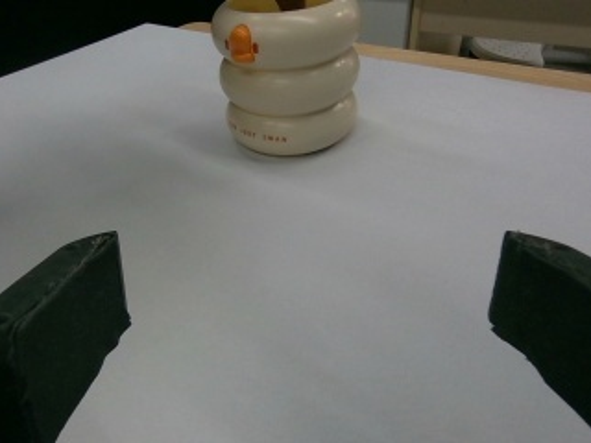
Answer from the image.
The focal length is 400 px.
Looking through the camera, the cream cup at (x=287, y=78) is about 260 mm away.
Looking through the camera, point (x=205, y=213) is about 257 mm away.
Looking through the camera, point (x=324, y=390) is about 166 mm away.
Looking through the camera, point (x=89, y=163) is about 314 mm away.
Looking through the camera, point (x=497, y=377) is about 167 mm away.
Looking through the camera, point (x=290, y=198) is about 264 mm away.
